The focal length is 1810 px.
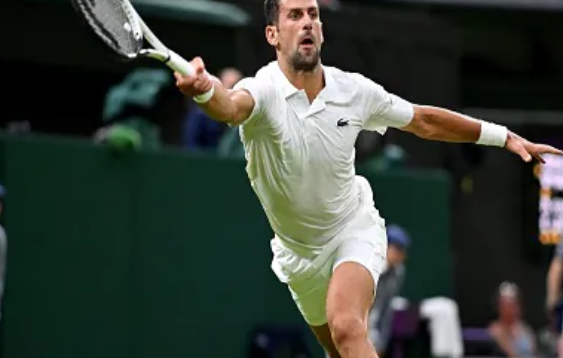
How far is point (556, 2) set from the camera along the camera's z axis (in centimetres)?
2289

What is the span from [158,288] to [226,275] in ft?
2.80

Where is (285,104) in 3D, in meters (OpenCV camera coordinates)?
(0.02, -0.34, 8.36)

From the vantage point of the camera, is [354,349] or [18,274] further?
[18,274]

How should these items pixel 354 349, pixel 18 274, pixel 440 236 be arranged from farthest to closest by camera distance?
pixel 440 236 > pixel 18 274 > pixel 354 349

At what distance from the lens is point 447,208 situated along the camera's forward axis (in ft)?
65.5

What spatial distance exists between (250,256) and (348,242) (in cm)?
940

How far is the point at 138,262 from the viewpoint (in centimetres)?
1710

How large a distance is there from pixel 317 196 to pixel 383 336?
8.98 metres

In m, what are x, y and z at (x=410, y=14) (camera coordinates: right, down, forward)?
(1.56, -1.99, 21.86)

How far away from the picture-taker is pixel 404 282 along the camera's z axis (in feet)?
63.4

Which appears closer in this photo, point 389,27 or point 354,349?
point 354,349

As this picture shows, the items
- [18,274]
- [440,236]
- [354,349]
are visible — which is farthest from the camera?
[440,236]

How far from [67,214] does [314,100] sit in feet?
27.4

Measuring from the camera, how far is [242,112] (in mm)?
7893

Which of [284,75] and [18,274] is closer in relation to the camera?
[284,75]

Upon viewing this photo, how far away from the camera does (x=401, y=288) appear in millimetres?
19269

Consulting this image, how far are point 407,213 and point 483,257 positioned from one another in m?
3.52

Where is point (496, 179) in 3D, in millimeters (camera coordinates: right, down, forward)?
(2717, 0, 22812)

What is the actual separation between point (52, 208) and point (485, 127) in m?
8.04

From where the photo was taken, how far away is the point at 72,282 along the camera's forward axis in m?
16.5

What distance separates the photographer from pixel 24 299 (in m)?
16.2

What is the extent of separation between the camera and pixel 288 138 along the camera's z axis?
8.38m
